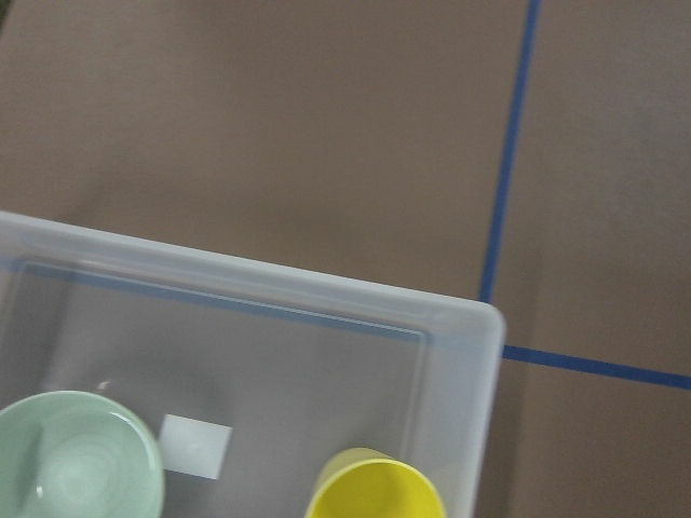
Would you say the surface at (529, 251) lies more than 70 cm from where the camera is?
No.
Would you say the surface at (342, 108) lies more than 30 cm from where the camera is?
Yes.
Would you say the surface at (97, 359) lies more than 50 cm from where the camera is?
No.
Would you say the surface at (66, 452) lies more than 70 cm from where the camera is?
No.
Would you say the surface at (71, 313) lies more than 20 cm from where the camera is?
Yes.
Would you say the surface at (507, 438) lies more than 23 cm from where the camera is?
Yes.
